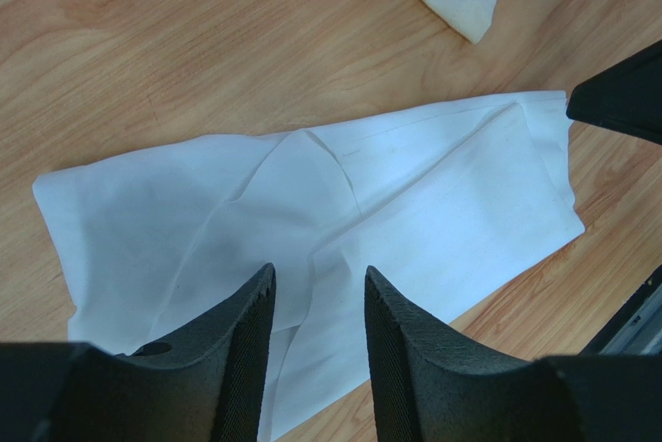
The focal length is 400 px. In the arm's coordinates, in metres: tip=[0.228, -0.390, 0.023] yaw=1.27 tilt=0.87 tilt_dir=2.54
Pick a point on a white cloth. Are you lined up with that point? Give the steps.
White cloth: at (420, 191)
Where the gripper would land if it went straight down: (314, 272)
Offset right in the image ≈ 0.047 m
Offset up in the image ≈ 0.033 m
Image right, in the arm's axes = (cos(yaw), sin(yaw)) = (cos(1.27), sin(1.27)) = (0.296, 0.955)
Image up, in the arm's axes = (-sin(yaw), cos(yaw)) = (-0.955, 0.296)
Move = offset right × image right + offset up × image up = 0.047 × (0.296, 0.955) + 0.033 × (-0.955, 0.296) = (-0.018, 0.055) m
Target = tip + move = (0.228, -0.390) + (-0.018, 0.055) = (0.210, -0.335) m
Distance to move = √((-0.018)² + 0.055²) = 0.058 m
Lined up (within 0.02 m)? 0.058 ≥ 0.02, so no
